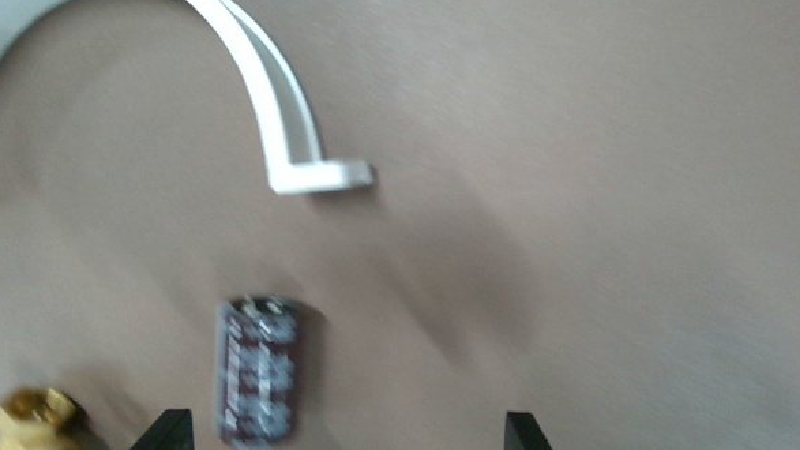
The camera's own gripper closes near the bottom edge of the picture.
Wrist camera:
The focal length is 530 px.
1. Sideways distance, fingertips to the yellow connector at [30, 434]? [centimeters]
left by 12.7 centimeters
2. What's the remaining forward stroke to the yellow connector at [30, 434]? [centimeters]
3.8 centimeters
3. In the image from the wrist camera, what shift lines the gripper up on the electrolytic capacitor at [262, 370]? [centimeters]
left by 2.9 centimeters / up by 1.9 centimeters
4. What's the range from the camera to the electrolytic capacitor at [262, 370]? [centimeters]
17.2 centimeters
